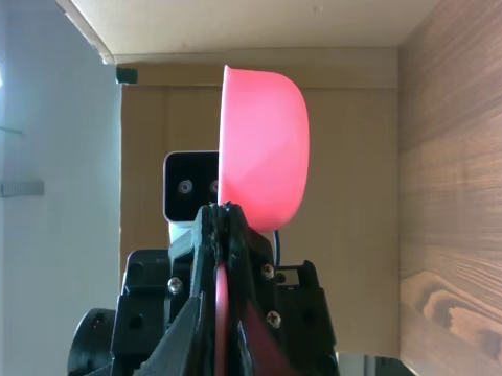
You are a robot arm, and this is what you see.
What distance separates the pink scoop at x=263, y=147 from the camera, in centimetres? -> It's about 12.5 cm away.
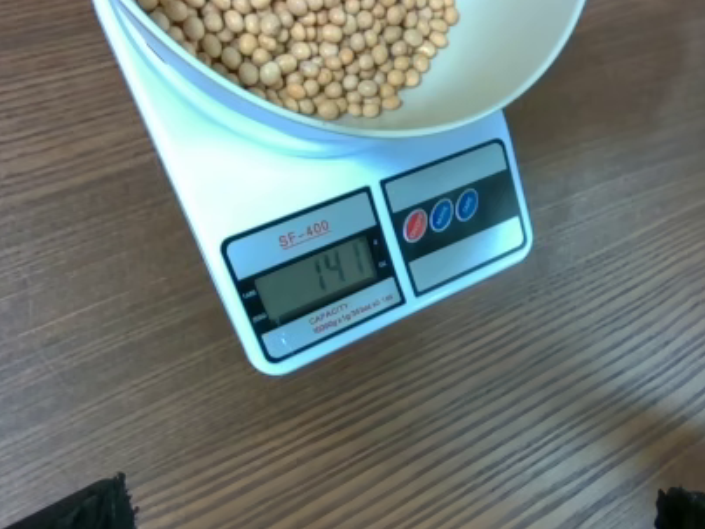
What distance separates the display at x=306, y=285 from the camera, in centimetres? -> It's about 24.0 cm away.
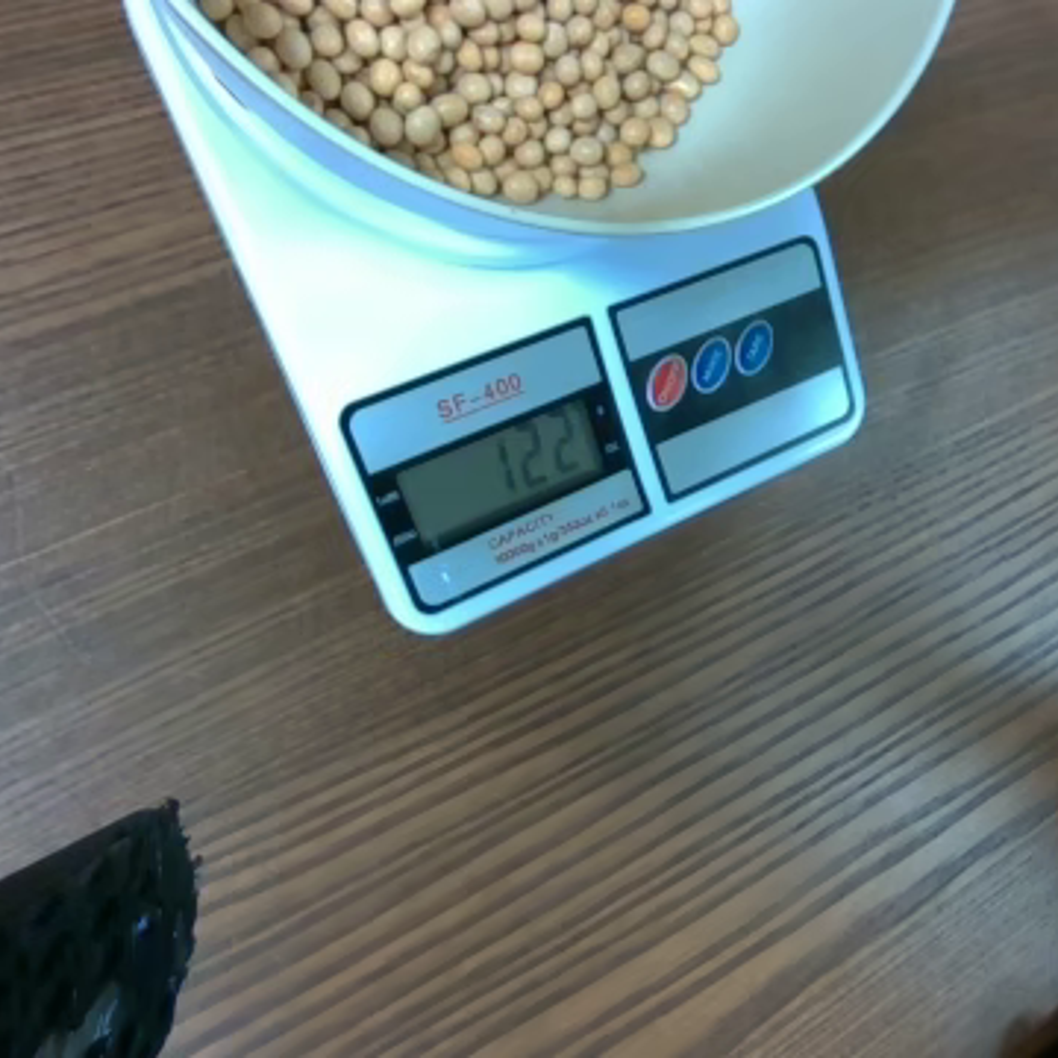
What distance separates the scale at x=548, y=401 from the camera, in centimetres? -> It's about 24.3 cm away.
